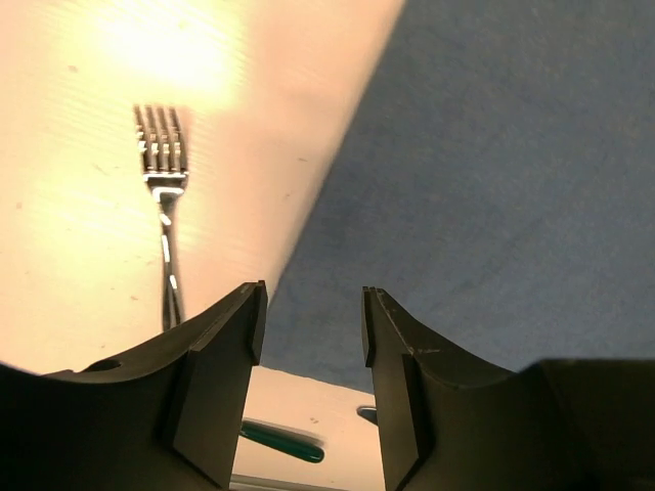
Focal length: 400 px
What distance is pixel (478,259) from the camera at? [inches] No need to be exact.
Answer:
12
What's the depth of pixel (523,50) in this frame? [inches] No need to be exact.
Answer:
10
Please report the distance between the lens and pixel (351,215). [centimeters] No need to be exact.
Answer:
28
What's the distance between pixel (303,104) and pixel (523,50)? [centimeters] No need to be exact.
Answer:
14
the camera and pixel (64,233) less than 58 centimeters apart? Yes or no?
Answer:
yes
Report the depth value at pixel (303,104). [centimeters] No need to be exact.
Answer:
25
